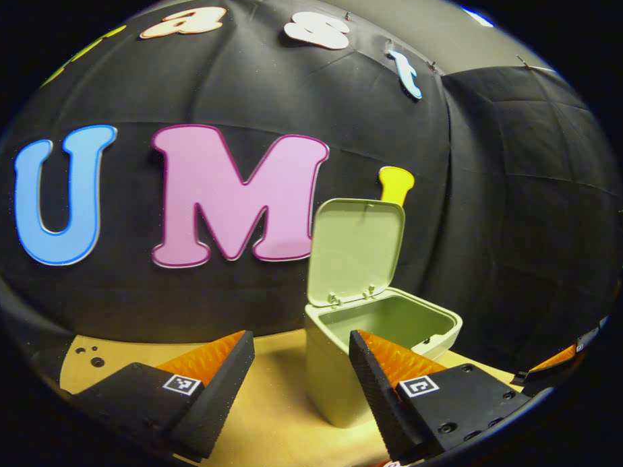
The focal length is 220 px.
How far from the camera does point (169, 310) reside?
37.5cm

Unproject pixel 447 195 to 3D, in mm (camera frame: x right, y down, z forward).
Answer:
(545, -177, 731)

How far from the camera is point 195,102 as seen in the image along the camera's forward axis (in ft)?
0.948

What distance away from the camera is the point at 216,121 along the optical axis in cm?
32.2

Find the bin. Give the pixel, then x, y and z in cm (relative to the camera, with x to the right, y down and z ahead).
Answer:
(338,366), at (3.7, 18.7, 22.1)

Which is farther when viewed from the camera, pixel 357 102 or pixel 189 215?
pixel 357 102

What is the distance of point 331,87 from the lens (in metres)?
0.407

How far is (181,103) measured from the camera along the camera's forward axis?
0.275 meters

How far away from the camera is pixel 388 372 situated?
0.278 feet

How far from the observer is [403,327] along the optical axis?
0.357 m

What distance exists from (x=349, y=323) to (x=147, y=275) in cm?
41.6

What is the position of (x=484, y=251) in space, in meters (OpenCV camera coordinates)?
(0.679, 0.070, 0.644)

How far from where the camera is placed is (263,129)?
0.370 metres

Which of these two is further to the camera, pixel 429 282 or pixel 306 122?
pixel 429 282

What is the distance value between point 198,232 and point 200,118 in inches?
9.69

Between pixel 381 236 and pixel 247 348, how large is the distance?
30.4 centimetres

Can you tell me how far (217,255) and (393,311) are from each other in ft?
1.222

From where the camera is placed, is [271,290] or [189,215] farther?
[271,290]
